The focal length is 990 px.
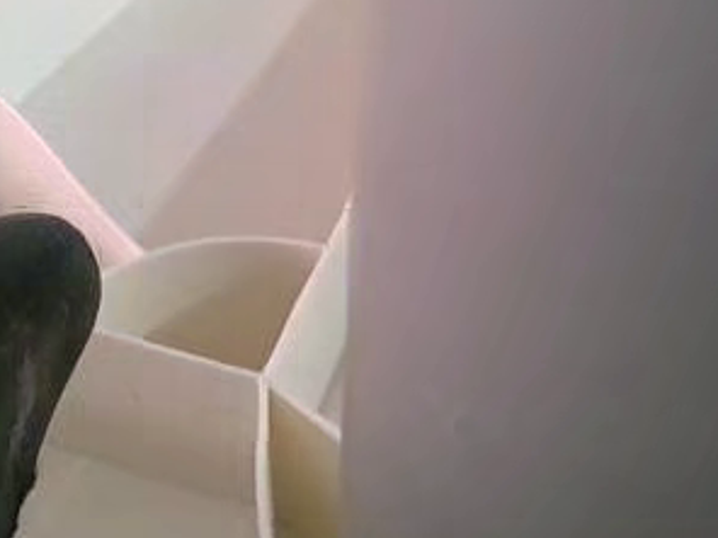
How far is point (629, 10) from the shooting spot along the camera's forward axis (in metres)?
0.047

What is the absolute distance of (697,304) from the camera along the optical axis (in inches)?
1.85

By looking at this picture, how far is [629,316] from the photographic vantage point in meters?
0.048

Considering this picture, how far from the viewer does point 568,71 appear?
0.193ft

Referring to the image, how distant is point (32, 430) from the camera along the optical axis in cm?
8.1

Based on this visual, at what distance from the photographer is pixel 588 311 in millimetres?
49

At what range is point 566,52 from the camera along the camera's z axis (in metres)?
0.059

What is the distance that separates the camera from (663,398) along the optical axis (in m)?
0.050

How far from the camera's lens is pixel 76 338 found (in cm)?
9.1
